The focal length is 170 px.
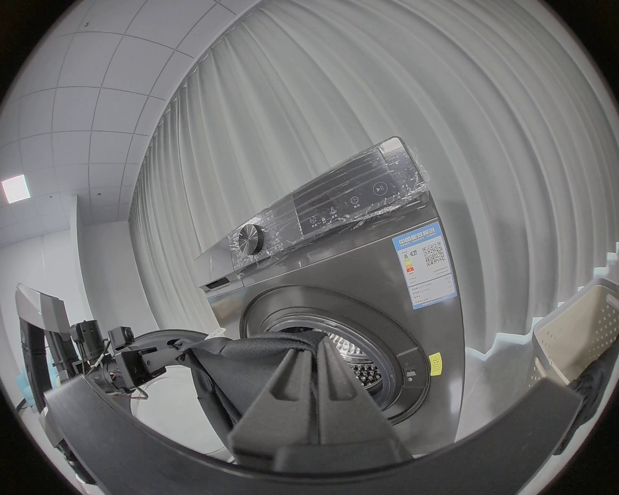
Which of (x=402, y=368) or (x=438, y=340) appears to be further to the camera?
(x=402, y=368)

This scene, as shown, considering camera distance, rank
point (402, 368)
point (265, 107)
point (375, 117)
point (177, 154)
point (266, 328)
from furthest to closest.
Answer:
1. point (177, 154)
2. point (265, 107)
3. point (375, 117)
4. point (266, 328)
5. point (402, 368)

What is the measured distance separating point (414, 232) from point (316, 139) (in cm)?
65.3

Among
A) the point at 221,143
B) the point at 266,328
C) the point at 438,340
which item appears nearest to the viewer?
the point at 438,340

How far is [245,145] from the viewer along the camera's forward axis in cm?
83.8

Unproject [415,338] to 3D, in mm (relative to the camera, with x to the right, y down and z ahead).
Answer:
(168, 148, 221)

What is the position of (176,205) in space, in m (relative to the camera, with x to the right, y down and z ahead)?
(-1.189, -0.367, 1.223)

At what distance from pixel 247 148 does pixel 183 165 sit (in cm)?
71.9

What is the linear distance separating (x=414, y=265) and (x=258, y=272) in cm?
27.8

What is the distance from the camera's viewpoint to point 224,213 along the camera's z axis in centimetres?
93.6

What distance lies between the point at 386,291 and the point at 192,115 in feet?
5.91

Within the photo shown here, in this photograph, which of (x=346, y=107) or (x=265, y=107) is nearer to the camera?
(x=346, y=107)

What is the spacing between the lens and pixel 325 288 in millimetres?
271

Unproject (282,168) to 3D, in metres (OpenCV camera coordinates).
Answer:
(-0.134, -0.380, 0.759)

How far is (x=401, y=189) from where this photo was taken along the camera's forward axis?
0.19 m

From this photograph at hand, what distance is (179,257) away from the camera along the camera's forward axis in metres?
1.31

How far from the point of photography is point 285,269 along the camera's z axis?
0.30 metres

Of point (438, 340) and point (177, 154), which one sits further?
point (177, 154)

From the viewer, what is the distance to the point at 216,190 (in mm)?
945

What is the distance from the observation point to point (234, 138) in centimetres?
83.9

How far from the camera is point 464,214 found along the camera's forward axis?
18.14 inches

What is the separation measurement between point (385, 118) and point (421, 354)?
0.80 meters

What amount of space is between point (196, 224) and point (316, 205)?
3.857ft
